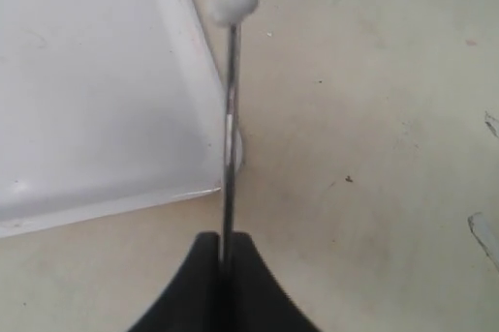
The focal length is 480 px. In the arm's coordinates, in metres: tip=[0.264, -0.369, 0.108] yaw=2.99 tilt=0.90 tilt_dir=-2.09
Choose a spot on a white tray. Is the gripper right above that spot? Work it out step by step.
White tray: pixel (67, 105)
Where the gripper would land: (115, 313)
Offset right in the image ~ -0.036 m
Offset up in the image ~ 0.101 m
Image right, in the arm's axes = (cos(yaw), sin(yaw)) = (cos(2.99), sin(2.99)) = (-0.989, 0.151)
Image up, in the arm's axes = (-sin(yaw), cos(yaw)) = (-0.151, -0.989)
Move = offset right * image right + offset up * image up = -0.036 * (-0.989, 0.151) + 0.101 * (-0.151, -0.989) = (0.020, -0.105) m
Goal = tip + move = (0.264, -0.369) + (0.020, -0.105) = (0.284, -0.474) m
Distance to move = sqrt(0.020**2 + (-0.105)**2) = 0.107 m
Lined up (within 0.02 m)? 0.107 >= 0.02, so no
